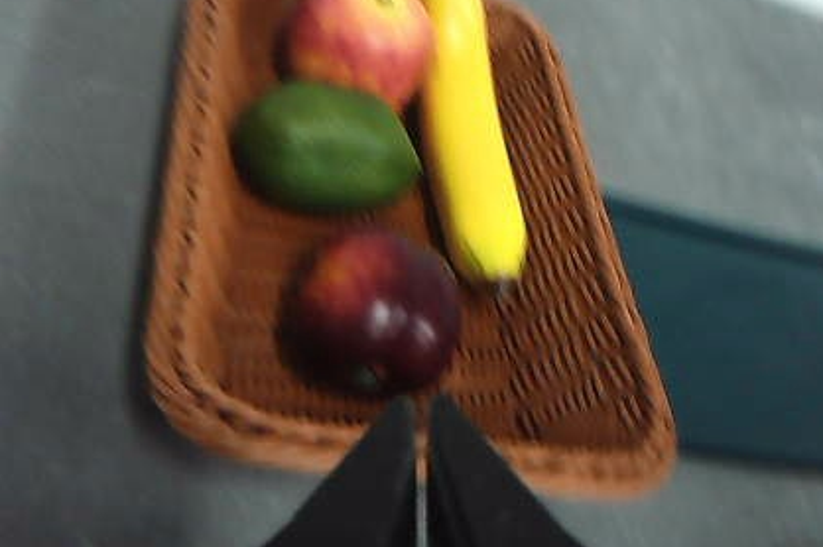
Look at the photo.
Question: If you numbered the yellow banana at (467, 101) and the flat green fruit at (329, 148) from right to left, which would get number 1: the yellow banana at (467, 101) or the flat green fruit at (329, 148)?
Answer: the yellow banana

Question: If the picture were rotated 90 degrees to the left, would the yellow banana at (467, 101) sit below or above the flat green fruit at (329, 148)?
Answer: above

